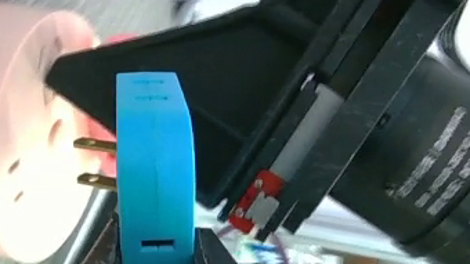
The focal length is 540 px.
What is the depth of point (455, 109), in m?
0.155
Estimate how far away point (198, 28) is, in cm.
17.5
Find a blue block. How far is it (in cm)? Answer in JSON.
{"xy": [155, 141], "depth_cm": 11.6}
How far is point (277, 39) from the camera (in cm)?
17.1
